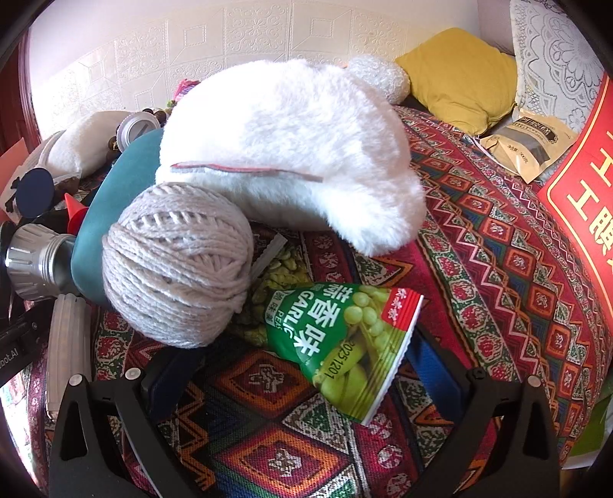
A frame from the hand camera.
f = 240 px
What is the distance between the camera and the surface at (202, 220) (millimetres)? Roughly is fine.
Answer: The scene depth at the surface at (202, 220) is 75 millimeters.
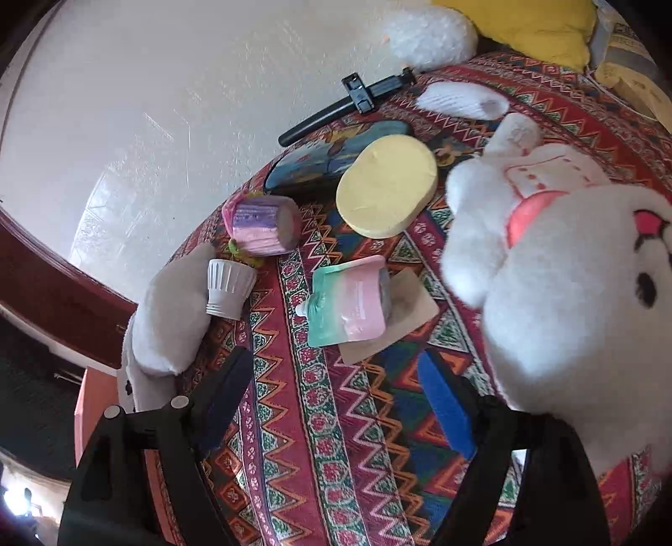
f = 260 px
What is the distance between the camera and the surface at (232, 124) (millimetres)? Roughly is fine.
Answer: The scene depth at the surface at (232, 124) is 470 millimeters.
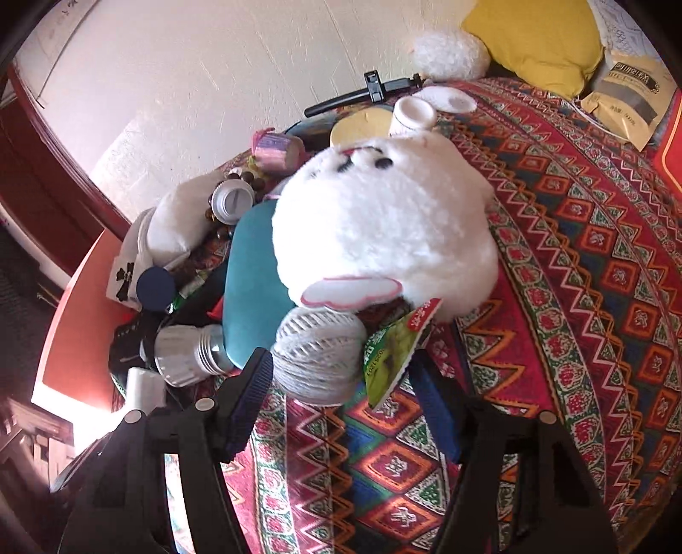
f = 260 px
What is the distance between the camera and the surface at (447, 361) (millimetres)? Roughly is fine.
Answer: The scene depth at the surface at (447, 361) is 157 millimeters.
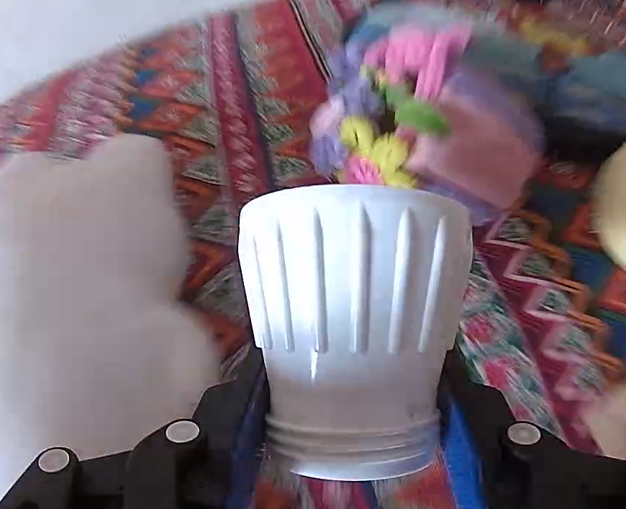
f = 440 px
What is the distance between the camera and the surface at (327, 482) (millimetres)? Roughly is fine.
Answer: The scene depth at the surface at (327, 482) is 160 millimeters.
